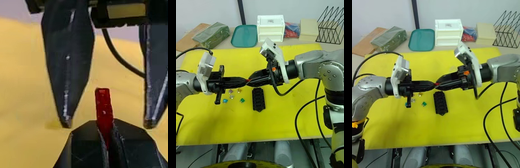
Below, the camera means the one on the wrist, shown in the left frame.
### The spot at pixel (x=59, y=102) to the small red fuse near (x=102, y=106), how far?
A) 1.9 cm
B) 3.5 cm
A

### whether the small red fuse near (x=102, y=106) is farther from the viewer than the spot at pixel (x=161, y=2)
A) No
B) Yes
A

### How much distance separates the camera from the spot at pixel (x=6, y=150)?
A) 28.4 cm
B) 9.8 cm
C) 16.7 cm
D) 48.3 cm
A

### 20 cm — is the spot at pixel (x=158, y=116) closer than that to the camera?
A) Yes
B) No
A

